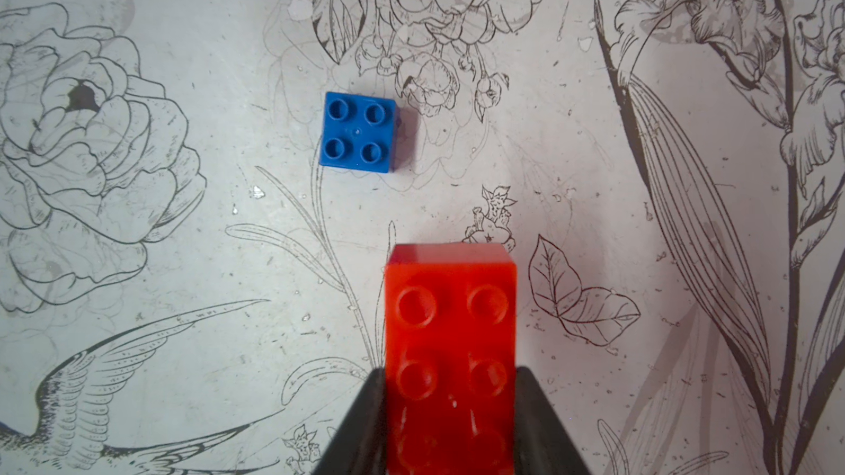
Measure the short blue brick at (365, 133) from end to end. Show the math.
True span ≈ 3.2 cm
Edges: (322, 129), (393, 136)
Apparent span = √((393 − 322)² + (136 − 129)²) = 71 px
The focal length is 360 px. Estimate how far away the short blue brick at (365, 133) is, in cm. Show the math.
Distance from the camera = focal length × true span / apparent span = 360 × 3.2 / 71 = 16.2 cm
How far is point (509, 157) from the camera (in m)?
0.182
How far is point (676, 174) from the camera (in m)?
0.185
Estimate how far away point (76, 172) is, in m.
0.176
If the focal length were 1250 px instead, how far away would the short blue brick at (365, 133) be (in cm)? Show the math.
Distance from the camera = focal length × true span / apparent span = 1250 × 3.2 / 71 = 56.3 cm
